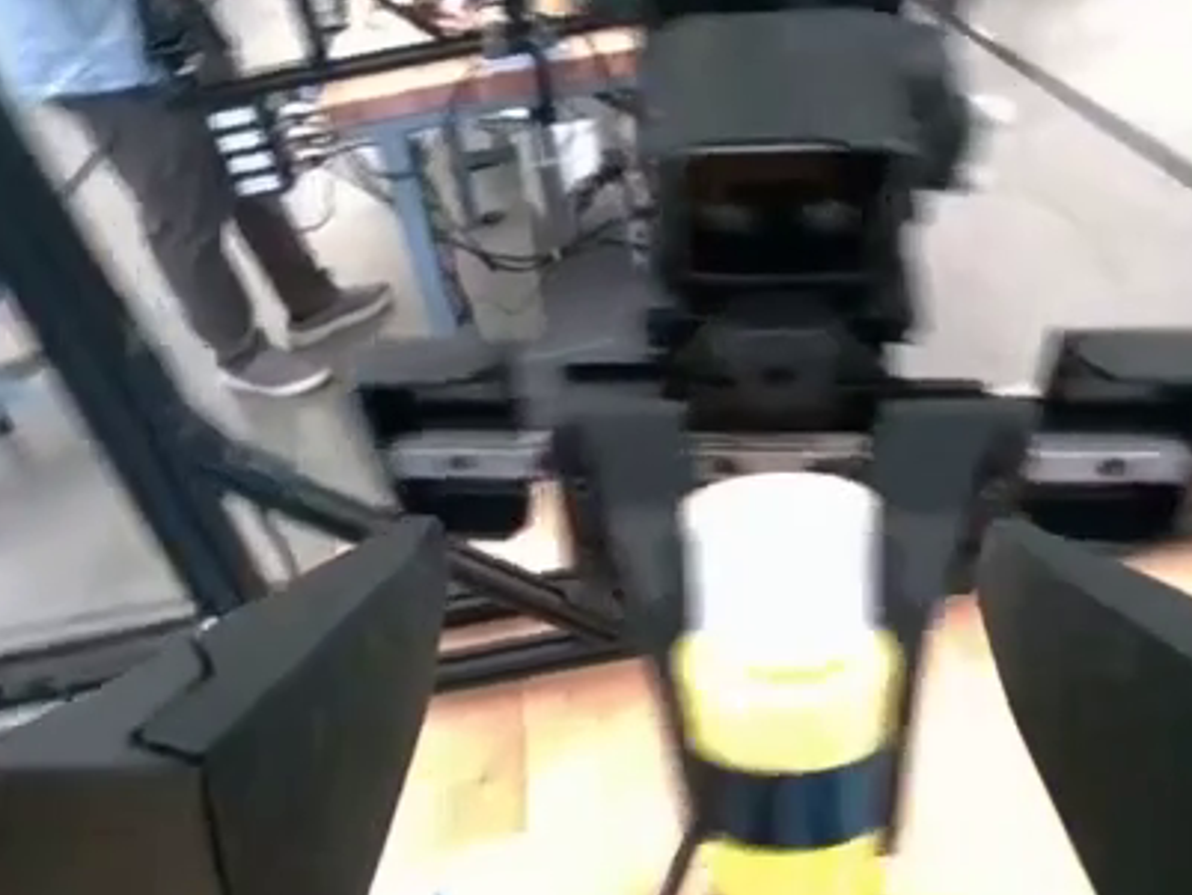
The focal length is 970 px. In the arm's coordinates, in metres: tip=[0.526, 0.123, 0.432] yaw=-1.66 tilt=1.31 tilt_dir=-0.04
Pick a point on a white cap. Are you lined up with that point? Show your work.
White cap: pixel (786, 524)
Where the gripper would land, going straight down: (772, 854)
Gap right in the image ~ 0.009 m
Gap up in the image ~ 0.027 m
Image right, in the arm's axes = (cos(yaw), sin(yaw)) = (cos(-1.66), sin(-1.66)) = (-0.089, -0.996)
Image up, in the arm's axes = (-sin(yaw), cos(yaw)) = (0.996, -0.089)
Move = gap right * image right + gap up * image up = 0.009 * (-0.089, -0.996) + 0.027 * (0.996, -0.089) = (0.026, -0.011) m
Goal = tip + move = (0.526, 0.123) + (0.026, -0.011) = (0.552, 0.112) m
Distance to move = sqrt(0.026**2 + (-0.011)**2) = 0.028 m
Lined up (within 0.02 m)? 0.028 >= 0.02, so no
